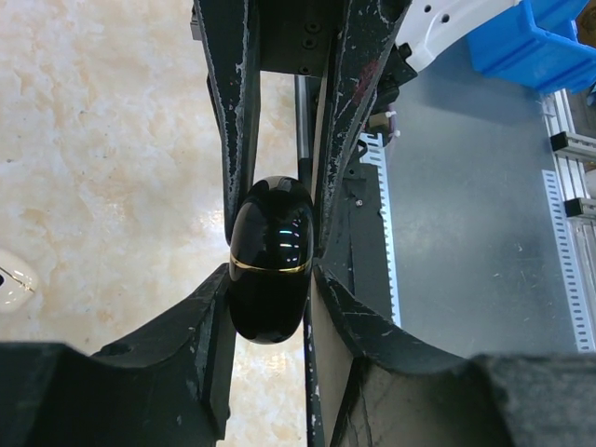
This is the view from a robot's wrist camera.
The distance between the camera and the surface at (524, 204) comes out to 67.9 centimeters.
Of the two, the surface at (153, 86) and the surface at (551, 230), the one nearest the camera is the surface at (153, 86).
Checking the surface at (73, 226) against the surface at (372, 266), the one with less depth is the surface at (73, 226).
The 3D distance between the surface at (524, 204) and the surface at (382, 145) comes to 28.6 centimeters.
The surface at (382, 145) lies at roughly 57.0 centimeters from the camera.
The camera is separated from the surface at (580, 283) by 69.2 centimeters.
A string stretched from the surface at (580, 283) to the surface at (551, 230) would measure 9.9 centimeters.
